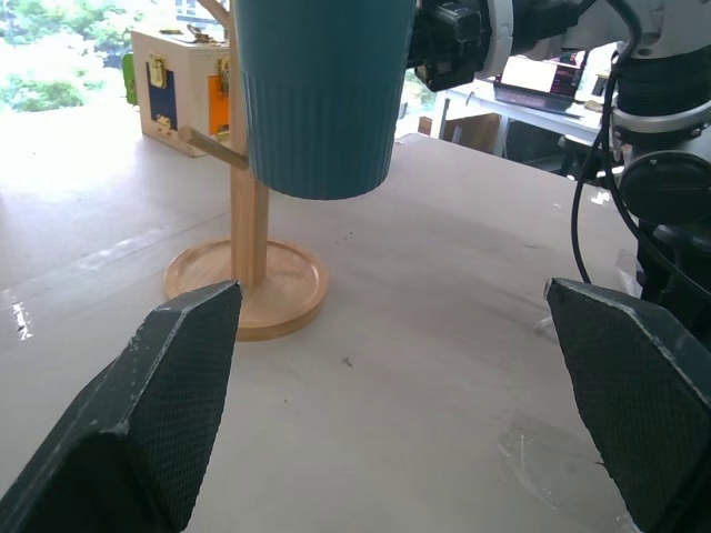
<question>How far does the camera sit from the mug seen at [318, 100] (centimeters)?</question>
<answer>18.4 centimeters</answer>
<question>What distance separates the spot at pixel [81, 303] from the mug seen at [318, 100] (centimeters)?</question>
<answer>22.8 centimeters</answer>
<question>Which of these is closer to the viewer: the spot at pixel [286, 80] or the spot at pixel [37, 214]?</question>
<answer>the spot at pixel [286, 80]</answer>
